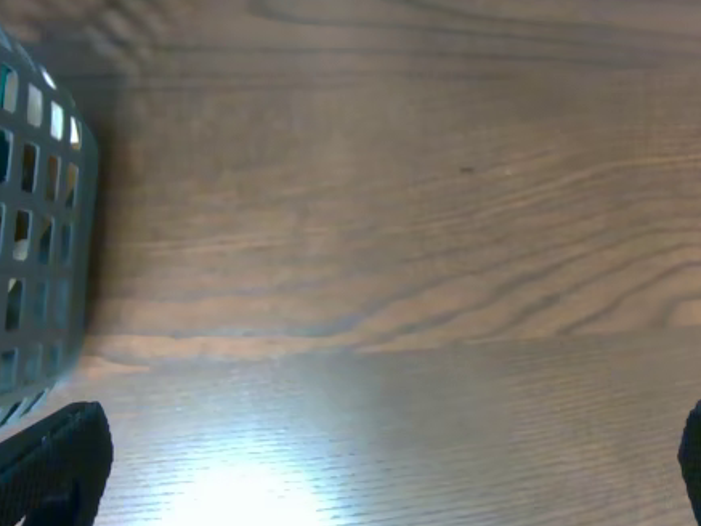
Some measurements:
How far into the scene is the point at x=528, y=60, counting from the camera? 37.0 cm
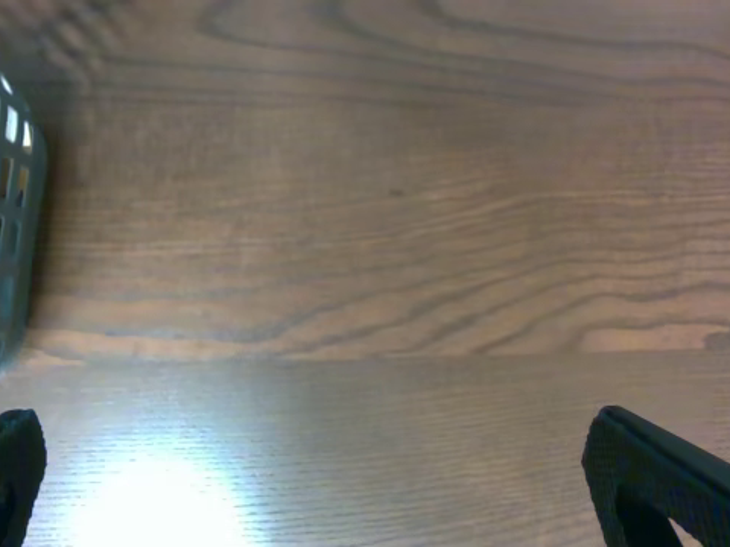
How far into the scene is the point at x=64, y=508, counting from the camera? 32.7 cm
